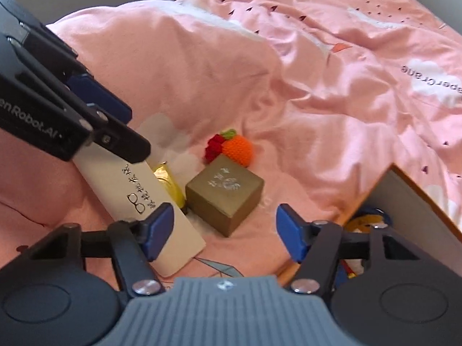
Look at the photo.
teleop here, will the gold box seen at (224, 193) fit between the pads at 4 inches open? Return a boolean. True
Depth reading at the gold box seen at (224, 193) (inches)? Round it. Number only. 10
